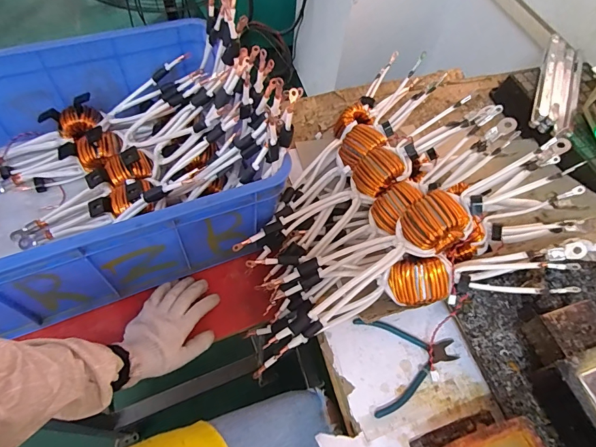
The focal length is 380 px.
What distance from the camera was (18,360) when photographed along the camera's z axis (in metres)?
0.348

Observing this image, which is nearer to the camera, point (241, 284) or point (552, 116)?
point (241, 284)

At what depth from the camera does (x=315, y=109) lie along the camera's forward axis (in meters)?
0.832

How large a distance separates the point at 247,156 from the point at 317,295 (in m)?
0.247

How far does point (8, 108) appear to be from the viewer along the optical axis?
2.303 ft

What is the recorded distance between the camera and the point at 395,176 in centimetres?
58.5

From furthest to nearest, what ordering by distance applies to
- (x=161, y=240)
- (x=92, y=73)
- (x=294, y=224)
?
(x=92, y=73)
(x=294, y=224)
(x=161, y=240)

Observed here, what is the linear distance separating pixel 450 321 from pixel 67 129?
29.76 inches

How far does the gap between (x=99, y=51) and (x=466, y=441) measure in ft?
2.736

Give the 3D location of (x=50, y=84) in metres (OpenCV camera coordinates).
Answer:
(-0.459, -0.258, 0.699)

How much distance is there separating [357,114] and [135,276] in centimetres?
51.0

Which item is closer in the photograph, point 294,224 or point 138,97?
point 294,224

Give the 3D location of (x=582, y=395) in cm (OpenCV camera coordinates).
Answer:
(33.6, 20.3, 44.7)

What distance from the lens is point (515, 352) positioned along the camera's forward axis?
0.556 meters

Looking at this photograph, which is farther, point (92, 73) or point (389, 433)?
point (92, 73)

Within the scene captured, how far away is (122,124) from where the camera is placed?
756mm

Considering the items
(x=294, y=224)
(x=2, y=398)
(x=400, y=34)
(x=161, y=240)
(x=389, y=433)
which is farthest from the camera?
(x=400, y=34)

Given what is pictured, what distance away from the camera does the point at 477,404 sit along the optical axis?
51.6cm

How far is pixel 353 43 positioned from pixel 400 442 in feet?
4.354

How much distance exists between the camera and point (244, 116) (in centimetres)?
58.0

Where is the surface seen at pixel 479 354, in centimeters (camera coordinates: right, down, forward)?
(26.3, 18.9, 54.6)

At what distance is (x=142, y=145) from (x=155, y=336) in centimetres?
34.4

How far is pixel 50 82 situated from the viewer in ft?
2.285
